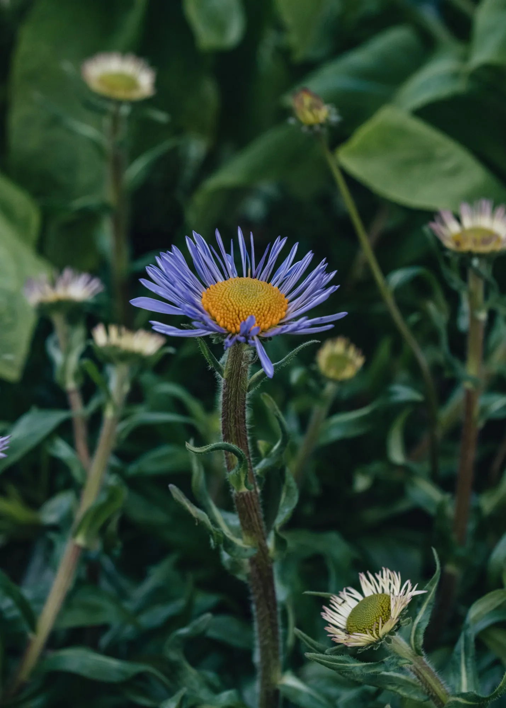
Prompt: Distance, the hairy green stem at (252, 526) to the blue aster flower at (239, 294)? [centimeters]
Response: 5.9

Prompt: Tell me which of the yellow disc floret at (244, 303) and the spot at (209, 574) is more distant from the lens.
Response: spot at (209, 574)

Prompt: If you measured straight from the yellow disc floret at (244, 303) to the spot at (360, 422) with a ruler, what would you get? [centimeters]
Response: 13.8

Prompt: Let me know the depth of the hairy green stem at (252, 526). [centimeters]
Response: 26.5

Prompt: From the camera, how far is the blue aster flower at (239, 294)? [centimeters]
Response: 24.1

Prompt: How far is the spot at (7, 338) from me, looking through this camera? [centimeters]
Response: 38.8

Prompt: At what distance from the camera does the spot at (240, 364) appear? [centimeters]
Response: 24.3

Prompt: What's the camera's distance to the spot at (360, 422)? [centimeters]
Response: 36.8

